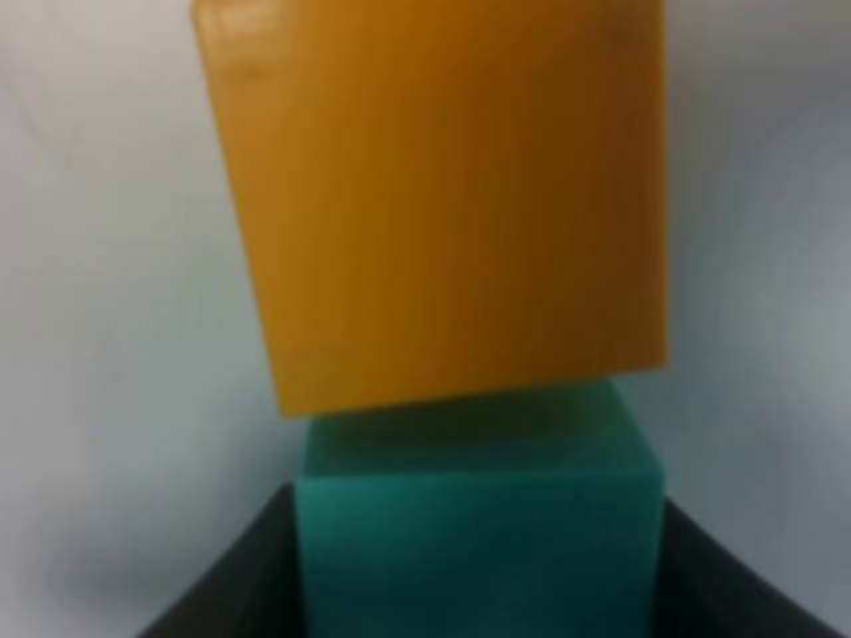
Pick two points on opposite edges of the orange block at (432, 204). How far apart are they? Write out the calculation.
True span ≈ 4.0 cm
Edge pixels: (238, 207), (663, 202)
Span in pixels = √((663 − 238)² + (207 − 202)²) = 425 px
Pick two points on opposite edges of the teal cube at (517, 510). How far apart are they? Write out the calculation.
True span ≈ 4.2 cm
Edge pixels: (297, 510), (662, 510)
Span in pixels = 662 − 297 = 365 px
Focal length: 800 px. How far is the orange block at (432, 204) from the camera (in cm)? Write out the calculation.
Distance from the camera = focal length × true span / span in pixels = 800 × 4.0 / 425 = 7.5 cm
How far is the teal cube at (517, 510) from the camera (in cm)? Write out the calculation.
Distance from the camera = focal length × true span / span in pixels = 800 × 4.2 / 365 = 9.2 cm
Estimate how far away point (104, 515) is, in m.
0.127
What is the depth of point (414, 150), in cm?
7.3
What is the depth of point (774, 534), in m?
0.107
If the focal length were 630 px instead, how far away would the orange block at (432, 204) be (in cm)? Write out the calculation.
Distance from the camera = focal length × true span / span in pixels = 630 × 4.0 / 425 = 5.9 cm
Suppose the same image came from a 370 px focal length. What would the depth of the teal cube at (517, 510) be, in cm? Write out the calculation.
Distance from the camera = focal length × true span / span in pixels = 370 × 4.2 / 365 = 4.3 cm
